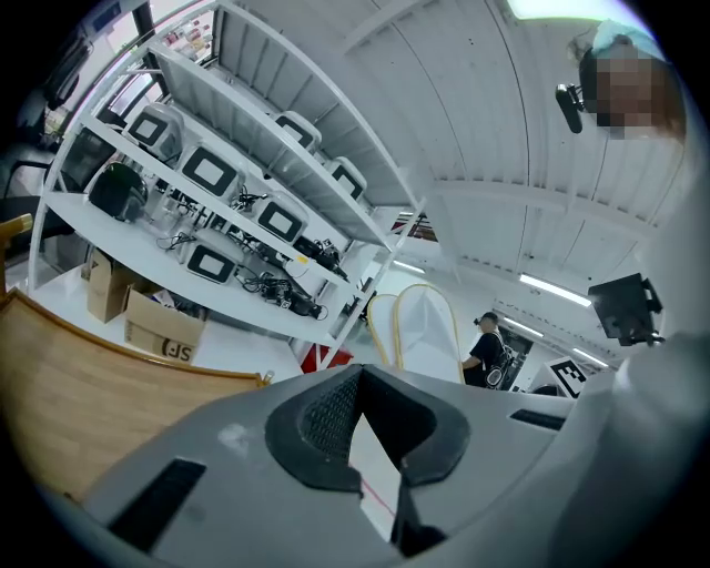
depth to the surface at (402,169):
178.4 centimetres
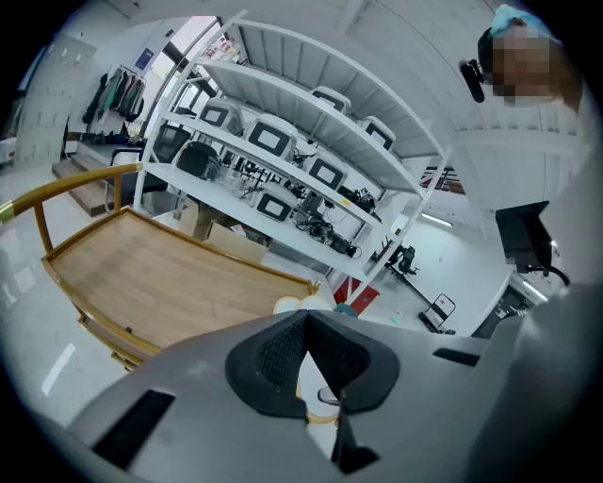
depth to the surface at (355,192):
114.6 centimetres
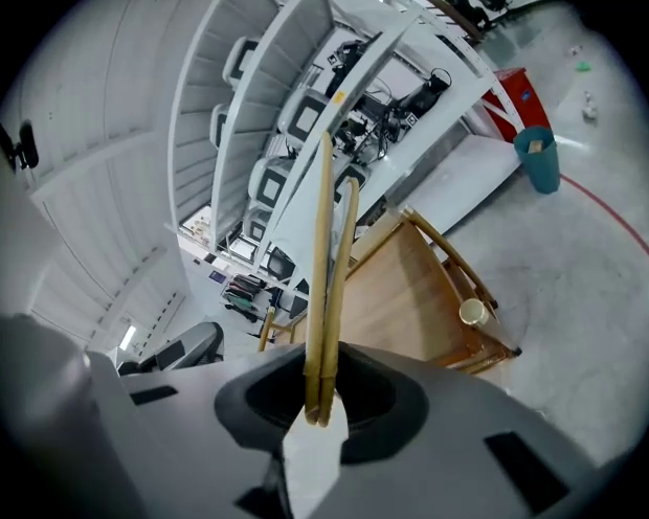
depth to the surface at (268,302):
438.4 centimetres
